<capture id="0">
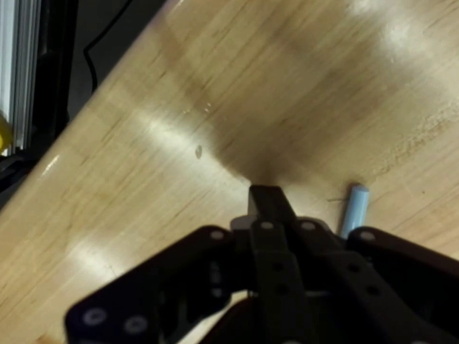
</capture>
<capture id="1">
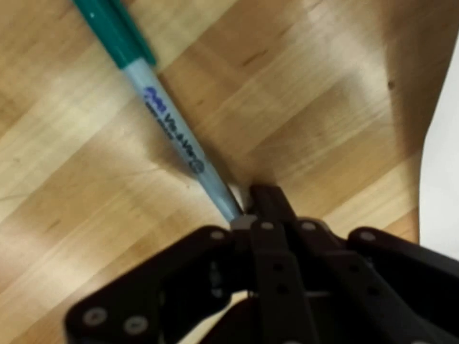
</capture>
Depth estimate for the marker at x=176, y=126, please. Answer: roughly 14.6 cm
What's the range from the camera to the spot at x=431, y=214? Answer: roughly 18.3 cm
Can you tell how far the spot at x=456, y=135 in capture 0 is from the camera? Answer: roughly 15.7 cm
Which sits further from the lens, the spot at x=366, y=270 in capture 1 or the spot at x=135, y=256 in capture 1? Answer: the spot at x=135, y=256 in capture 1
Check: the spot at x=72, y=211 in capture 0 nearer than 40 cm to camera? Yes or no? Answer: yes
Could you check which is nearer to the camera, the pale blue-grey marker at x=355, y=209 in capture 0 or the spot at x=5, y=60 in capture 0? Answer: the pale blue-grey marker at x=355, y=209 in capture 0
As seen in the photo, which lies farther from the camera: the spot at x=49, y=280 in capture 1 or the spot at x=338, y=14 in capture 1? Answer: the spot at x=49, y=280 in capture 1
